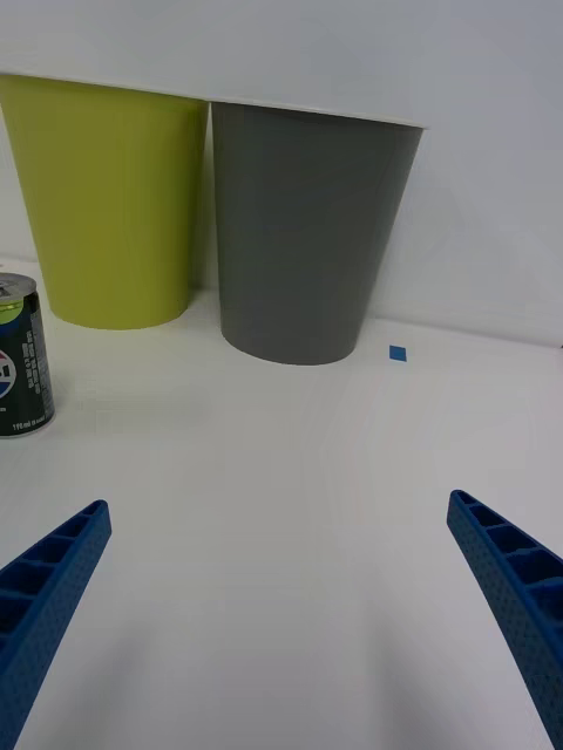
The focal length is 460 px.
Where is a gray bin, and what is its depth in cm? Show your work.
Location: (304, 227)
Edge pixels: (284, 362), (317, 114)
Apparent size = sqrt((317 - 284)^2 + (362 - 114)^2) = 250 px
Physical size: about 22.4 cm
Depth = focal length * physical size / apparent size = 460 * 22.4 / 250 = 41.2 cm
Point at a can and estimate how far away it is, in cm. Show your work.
Location: (26, 396)
Edge pixels: (26, 277), (26, 433)
Apparent size = 433 - 277 = 156 px
Physical size: about 10.8 cm
Depth = focal length * physical size / apparent size = 460 * 10.8 / 156 = 31.8 cm
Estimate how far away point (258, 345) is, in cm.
47.1
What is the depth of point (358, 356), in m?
0.509
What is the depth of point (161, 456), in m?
0.327
